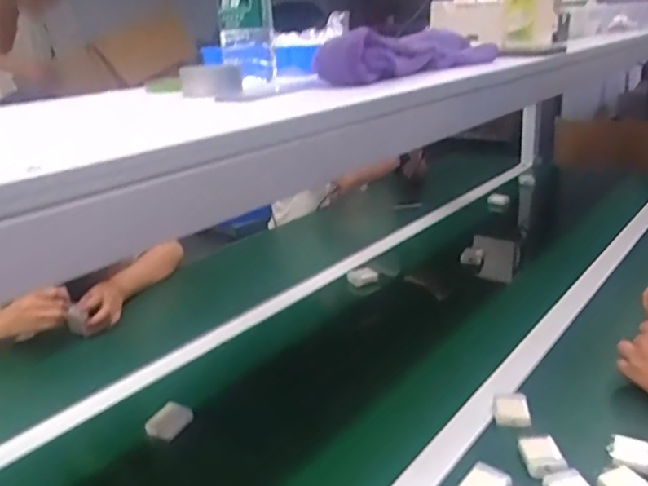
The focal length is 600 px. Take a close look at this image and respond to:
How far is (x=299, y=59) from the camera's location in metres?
0.820

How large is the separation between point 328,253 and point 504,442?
1222 mm

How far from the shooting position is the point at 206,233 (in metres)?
1.793

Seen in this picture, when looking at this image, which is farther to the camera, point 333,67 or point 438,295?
point 438,295

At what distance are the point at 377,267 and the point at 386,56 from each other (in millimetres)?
1070

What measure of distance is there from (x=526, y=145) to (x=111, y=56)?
180.8cm

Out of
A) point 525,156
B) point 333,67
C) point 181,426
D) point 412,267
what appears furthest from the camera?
point 525,156

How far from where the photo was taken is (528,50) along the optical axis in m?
1.048

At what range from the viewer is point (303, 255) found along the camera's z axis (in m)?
1.888

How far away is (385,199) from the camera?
5.835 ft

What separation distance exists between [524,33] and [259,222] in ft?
3.496

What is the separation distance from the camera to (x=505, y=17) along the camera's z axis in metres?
1.036

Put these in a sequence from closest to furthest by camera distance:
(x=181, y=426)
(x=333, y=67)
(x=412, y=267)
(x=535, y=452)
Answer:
1. (x=333, y=67)
2. (x=535, y=452)
3. (x=181, y=426)
4. (x=412, y=267)

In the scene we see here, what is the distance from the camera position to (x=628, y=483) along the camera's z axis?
24.68 inches

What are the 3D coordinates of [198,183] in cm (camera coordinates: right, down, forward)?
(-38.4, -18.1, 183.4)

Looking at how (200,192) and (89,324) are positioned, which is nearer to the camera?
(89,324)

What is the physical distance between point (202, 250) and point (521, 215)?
1.125 metres

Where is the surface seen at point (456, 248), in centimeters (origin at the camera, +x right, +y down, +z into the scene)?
(39.0, 1.5, 175.9)

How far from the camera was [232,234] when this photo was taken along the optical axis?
1.914m

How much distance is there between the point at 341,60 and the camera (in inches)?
23.74

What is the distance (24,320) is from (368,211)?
3.509 feet

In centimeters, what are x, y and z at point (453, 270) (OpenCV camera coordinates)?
(38.8, 8.2, 179.4)

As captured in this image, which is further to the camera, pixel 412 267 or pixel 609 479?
pixel 412 267
